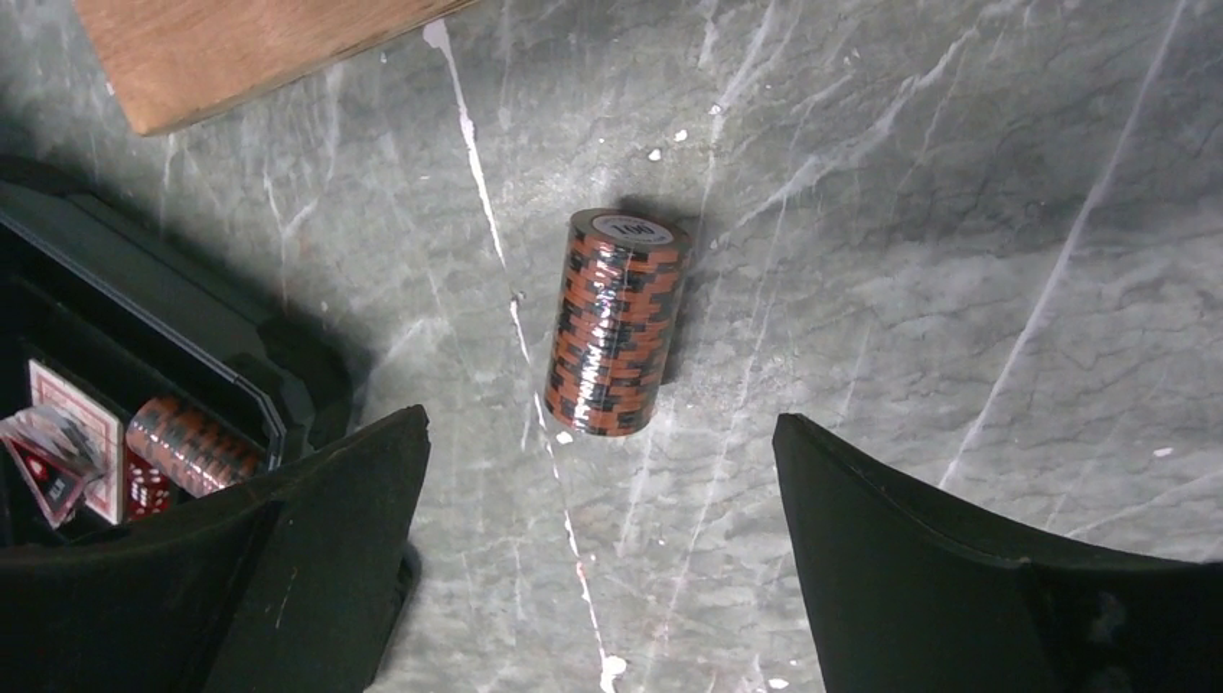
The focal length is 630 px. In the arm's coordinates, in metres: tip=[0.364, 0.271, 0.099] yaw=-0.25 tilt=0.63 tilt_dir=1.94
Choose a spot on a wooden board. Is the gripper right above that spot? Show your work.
Wooden board: pixel (196, 54)
Spot straight below the gripper: (701, 315)
Gap right in the picture ≈ -0.203 m
Gap up in the picture ≈ 0.091 m
Picture right, in the arm's axes = (cos(yaw), sin(yaw)) = (cos(-0.25), sin(-0.25)) = (0.969, -0.247)
Picture up, in the arm's axes = (-sin(yaw), cos(yaw)) = (0.247, 0.969)
Move = gap right × picture right + gap up × picture up = -0.203 × (0.969, -0.247) + 0.091 × (0.247, 0.969) = (-0.174, 0.138) m
Target = tip + move = (0.364, 0.271) + (-0.174, 0.138) = (0.190, 0.409) m
Length of the move = √((-0.174)² + 0.138²) = 0.222 m
Lined up (within 0.02 m)? 0.222 ≥ 0.02, so no
